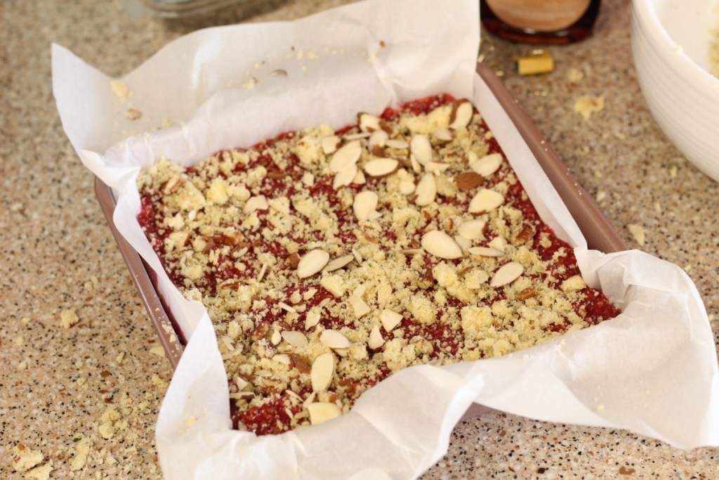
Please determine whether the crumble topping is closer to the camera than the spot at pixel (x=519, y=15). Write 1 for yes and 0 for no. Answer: 1
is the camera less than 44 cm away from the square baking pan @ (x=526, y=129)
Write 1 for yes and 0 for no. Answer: 0
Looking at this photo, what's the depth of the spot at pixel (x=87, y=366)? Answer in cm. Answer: 56.0 cm
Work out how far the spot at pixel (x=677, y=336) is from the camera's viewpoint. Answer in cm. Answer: 49.7 cm
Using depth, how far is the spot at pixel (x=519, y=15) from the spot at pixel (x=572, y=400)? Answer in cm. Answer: 26.4 cm
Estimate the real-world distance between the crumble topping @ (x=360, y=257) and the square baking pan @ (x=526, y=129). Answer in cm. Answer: 11.0 cm
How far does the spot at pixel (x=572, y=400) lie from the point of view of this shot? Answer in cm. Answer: 47.5 cm
